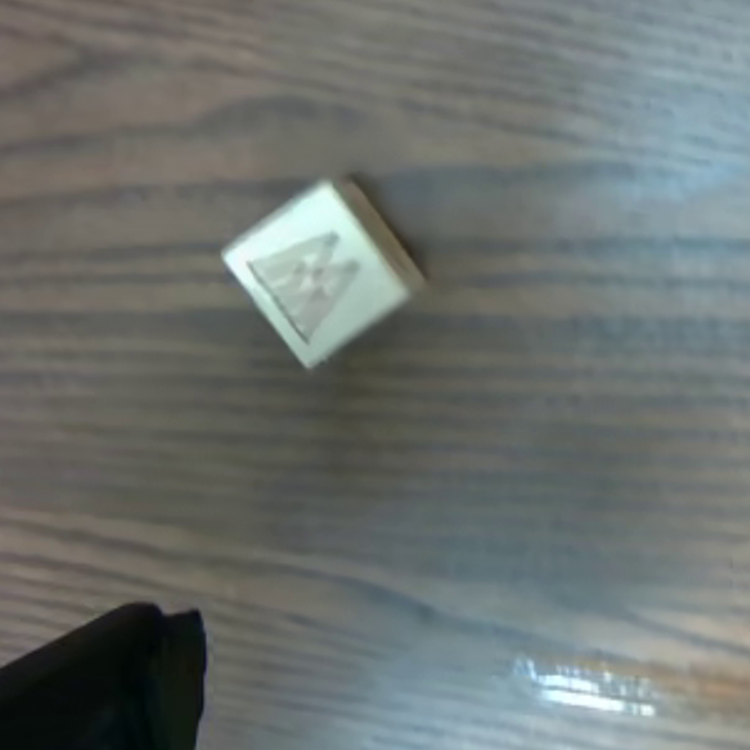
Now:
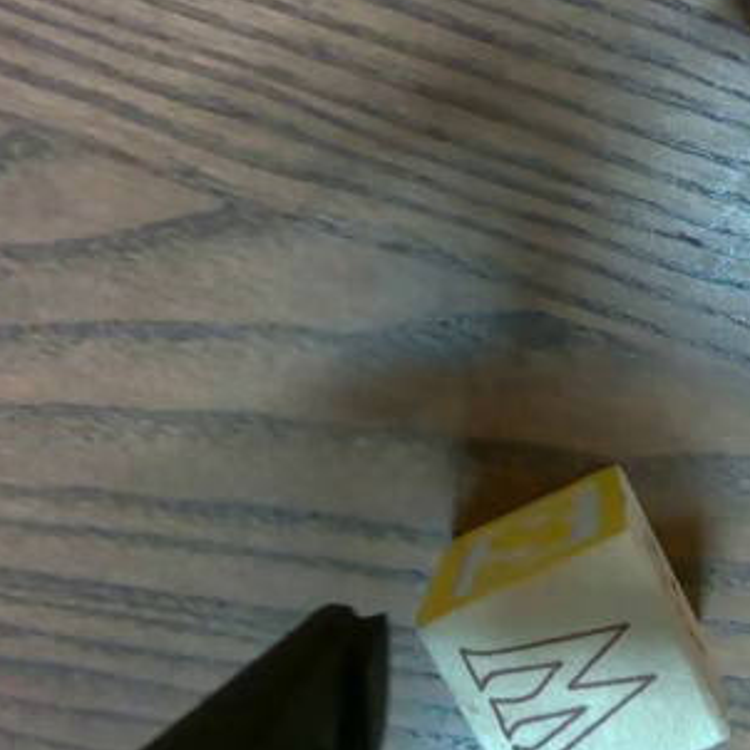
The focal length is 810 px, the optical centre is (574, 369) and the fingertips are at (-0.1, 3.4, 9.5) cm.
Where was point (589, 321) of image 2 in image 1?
[327, 97]
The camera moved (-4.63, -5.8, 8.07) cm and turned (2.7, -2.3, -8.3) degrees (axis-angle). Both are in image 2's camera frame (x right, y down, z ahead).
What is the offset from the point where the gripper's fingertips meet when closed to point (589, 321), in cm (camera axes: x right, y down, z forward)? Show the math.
In image 1: (327, 97)
Lens distortion: small
Without the rotation = (327, 97) rotated by (-2.7, 2.3, 8.3) degrees = (403, 112)
Parallax in y = 112 − 321 = -209 px
Pixels from centre = 112 − 369 = -257 px
Depth = (focal length × move down − pixels from centre × move ahead) ÷ parallax = (810 × (-5.8) − (-257) × 8.07) ÷ (-209) = (-4698 − (-2073.99)) ÷ (-209) = -2624.01 ÷ (-209) = 12.6 cm
Right of the camera = (x − centre x) × depth ÷ focal length = (589 − 574) × 12.6 ÷ 810 = 0.2 cm
Down from the camera = (y − centre y) × depth ÷ focal length = (321 − 369) × 12.6 ÷ 810 = -0.7 cm
From the fingertips = (right, down, depth) − fingertips = (0.2, -0.7, 12.6) − (-0.1, 3.4, 9.5) = (0.3, -4.1, 3.1) cm
Would closing now pinch that exact spot? no
